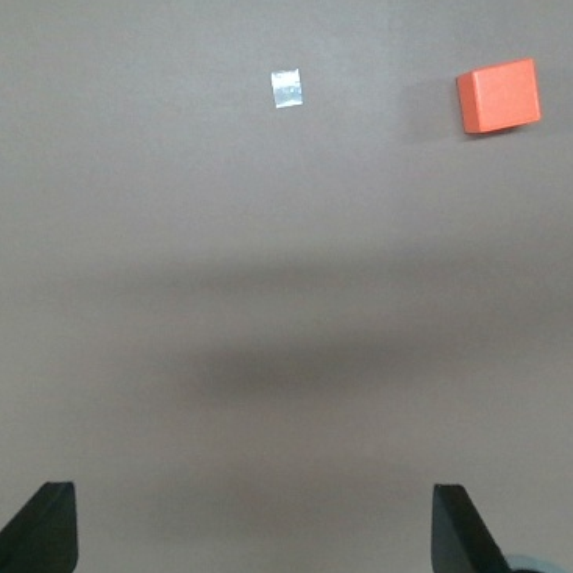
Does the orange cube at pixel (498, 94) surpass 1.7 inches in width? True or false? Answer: True
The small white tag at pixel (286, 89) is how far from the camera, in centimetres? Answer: 52.6 centimetres
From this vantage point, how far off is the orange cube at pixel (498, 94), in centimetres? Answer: 48.2 centimetres
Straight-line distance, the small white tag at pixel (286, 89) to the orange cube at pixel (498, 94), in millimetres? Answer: 177 millimetres
